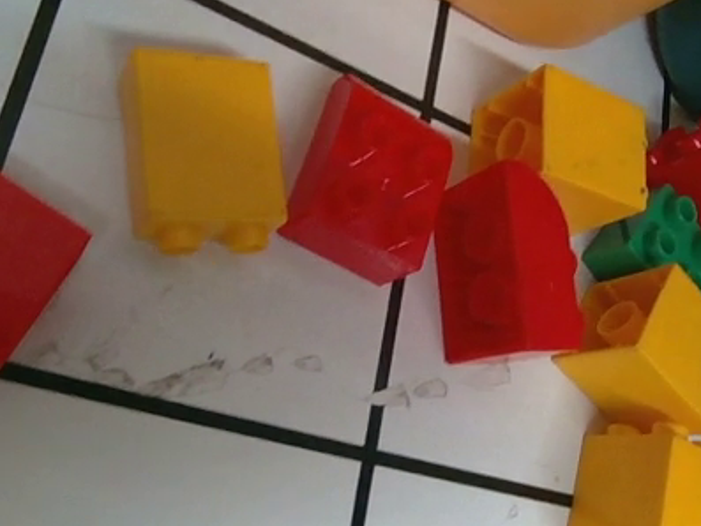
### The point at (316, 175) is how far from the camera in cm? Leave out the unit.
16.6

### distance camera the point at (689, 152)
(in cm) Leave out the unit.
22.3

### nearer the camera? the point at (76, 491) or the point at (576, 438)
point at (76, 491)

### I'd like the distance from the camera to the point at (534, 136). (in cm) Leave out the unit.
18.7

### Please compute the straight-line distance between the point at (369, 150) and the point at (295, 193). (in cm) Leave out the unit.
2.1

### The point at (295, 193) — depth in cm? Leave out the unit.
17.3

